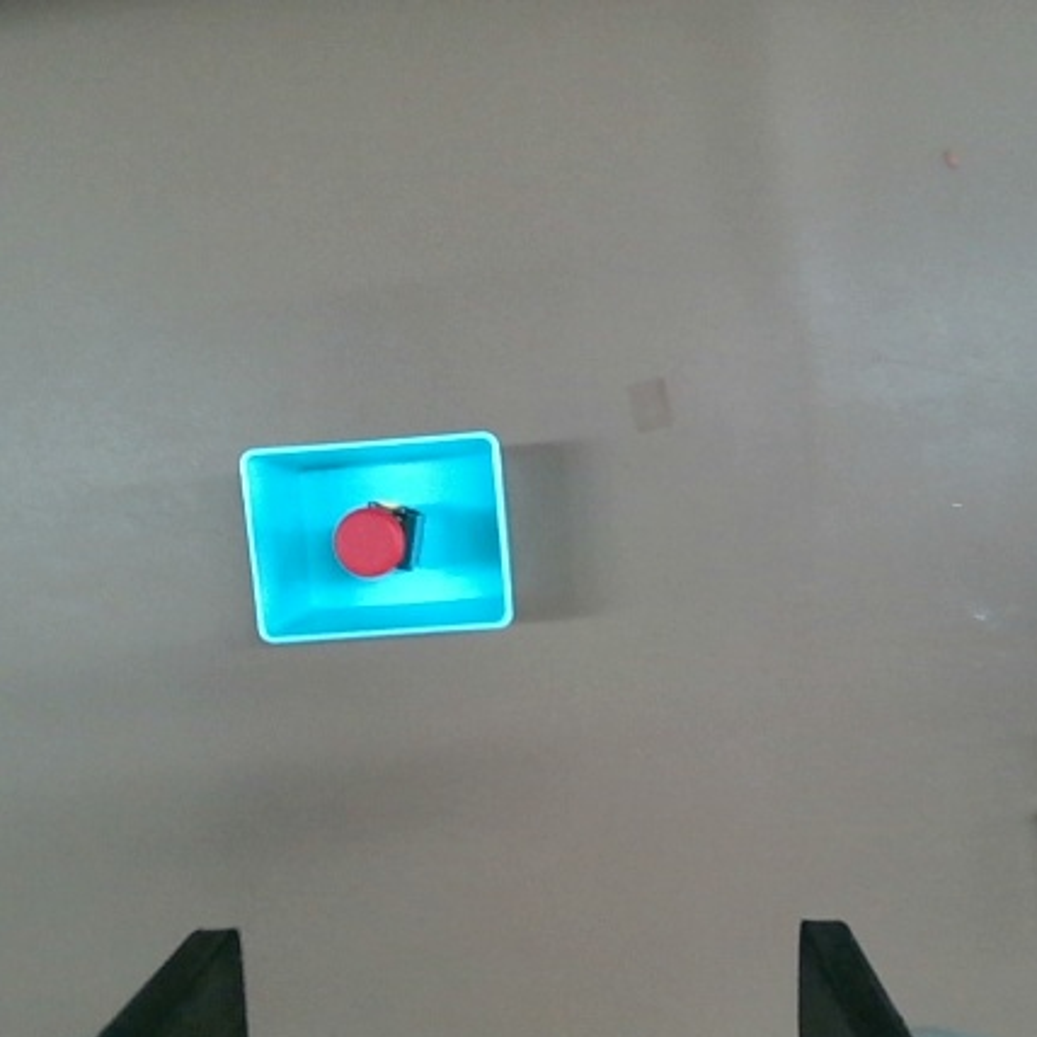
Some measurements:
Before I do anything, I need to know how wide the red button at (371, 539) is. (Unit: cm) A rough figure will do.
About 4 cm.

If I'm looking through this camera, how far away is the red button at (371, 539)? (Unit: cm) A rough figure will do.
I'd say 46 cm.

